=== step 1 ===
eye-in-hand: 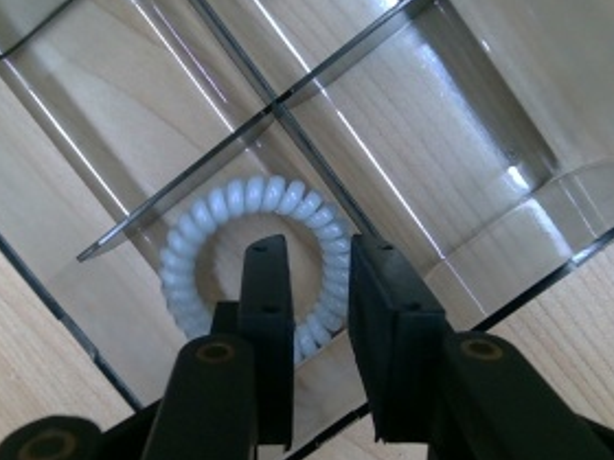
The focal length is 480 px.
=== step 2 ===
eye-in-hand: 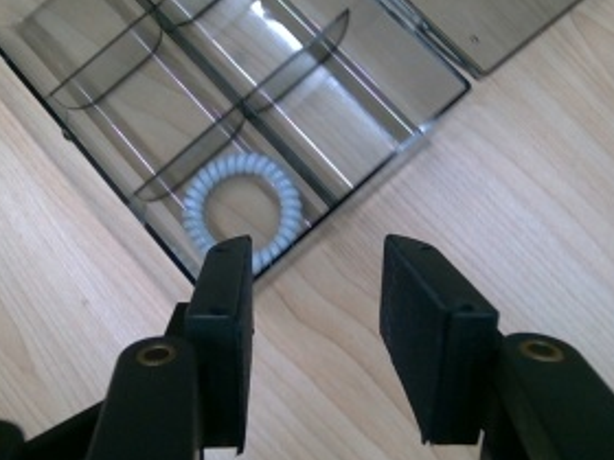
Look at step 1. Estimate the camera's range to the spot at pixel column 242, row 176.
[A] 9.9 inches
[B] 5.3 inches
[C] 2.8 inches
B
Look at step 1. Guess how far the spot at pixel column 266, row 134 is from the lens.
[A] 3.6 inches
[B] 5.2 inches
B
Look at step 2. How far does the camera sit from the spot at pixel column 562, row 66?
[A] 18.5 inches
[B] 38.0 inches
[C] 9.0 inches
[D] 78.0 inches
C
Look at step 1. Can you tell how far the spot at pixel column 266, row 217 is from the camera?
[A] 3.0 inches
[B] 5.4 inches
B
